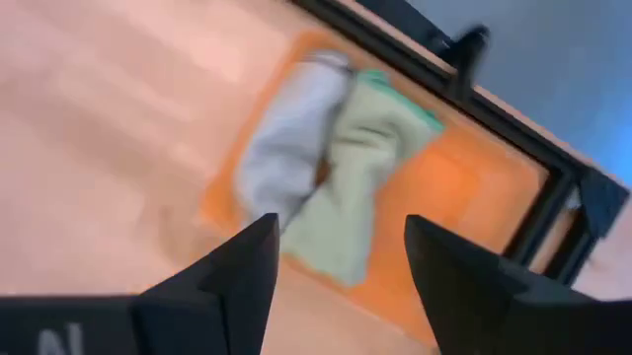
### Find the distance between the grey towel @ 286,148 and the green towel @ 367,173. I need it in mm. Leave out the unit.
70

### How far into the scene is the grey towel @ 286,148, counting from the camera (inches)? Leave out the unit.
10.7

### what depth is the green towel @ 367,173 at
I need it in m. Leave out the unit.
0.262

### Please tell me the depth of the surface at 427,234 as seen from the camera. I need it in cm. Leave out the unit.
9.0

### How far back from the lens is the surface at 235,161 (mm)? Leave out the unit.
318

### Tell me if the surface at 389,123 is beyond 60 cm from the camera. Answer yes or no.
no

